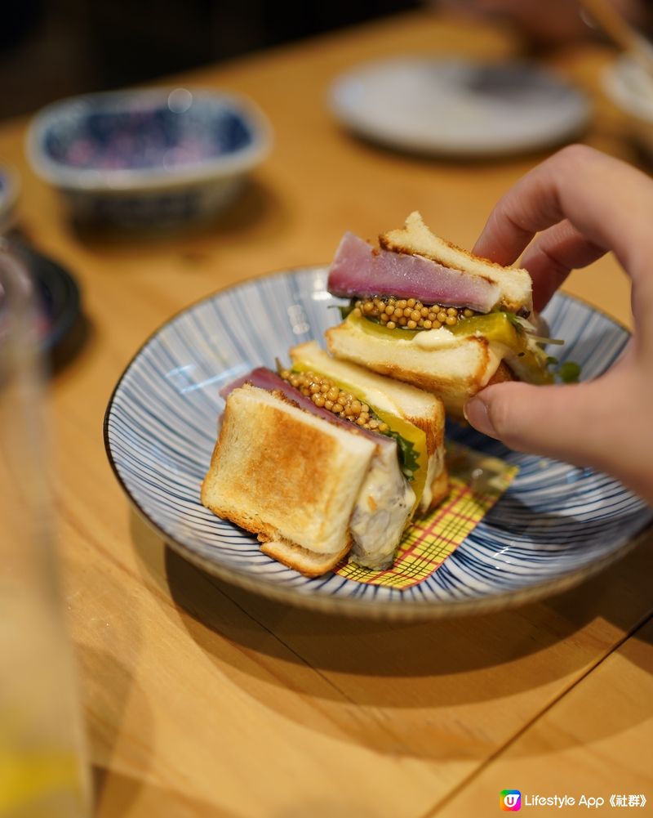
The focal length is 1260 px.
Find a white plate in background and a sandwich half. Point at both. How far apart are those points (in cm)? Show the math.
White plate in background: pixel (459, 105), depth ≈ 76.2 cm
Sandwich half: pixel (321, 470), depth ≈ 38.3 cm
Offset across the image ≈ 21.8 cm
Depth offset = 76.2 - 38.3 = 37.9 cm
Distance = sqrt(offset across the image^2 + depth offset^2) = sqrt(21.8^2 + 37.9^2) = 43.7 cm
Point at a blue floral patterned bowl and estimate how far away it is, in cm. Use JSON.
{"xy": [148, 154], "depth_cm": 68.8}
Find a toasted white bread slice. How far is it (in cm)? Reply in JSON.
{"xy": [286, 479], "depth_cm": 39.2}
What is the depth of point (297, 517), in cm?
38.8
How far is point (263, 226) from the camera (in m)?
0.65
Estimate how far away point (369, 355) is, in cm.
42.2
